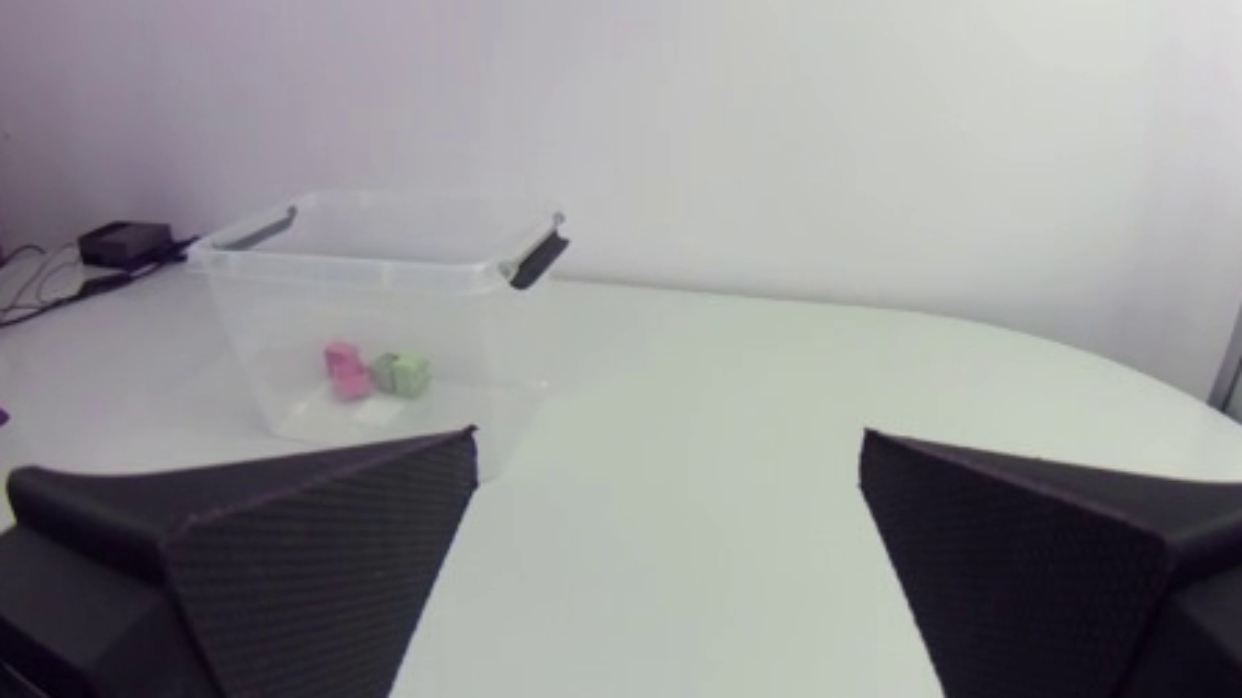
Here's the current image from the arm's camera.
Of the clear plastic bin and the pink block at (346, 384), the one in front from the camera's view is the clear plastic bin.
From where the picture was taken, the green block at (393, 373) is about 410 millimeters away.
